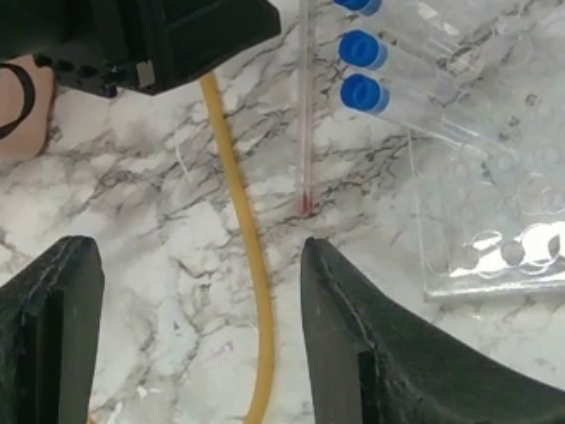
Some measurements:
- closest to cam between the spot at (210, 246) and the spot at (349, 380)? Tell me briefly.
- The spot at (349, 380) is the nearer one.
- Going by depth from the camera, is the spot at (62, 107) the nearer one relative to the spot at (243, 170)? (Y/N)
- N
- Can you see whether the spot at (151, 313) or the spot at (409, 40) is farther from the camera? Tell me briefly.
- The spot at (151, 313) sits farther back.
- What depth would a depth sensor at the camera report for the spot at (524, 88)? Tell me briefly.
- I'd say 0.323 m.
- The spot at (151, 313) from the spot at (210, 246), distance? Tell me briefly.
- Estimated: 0.058 m.
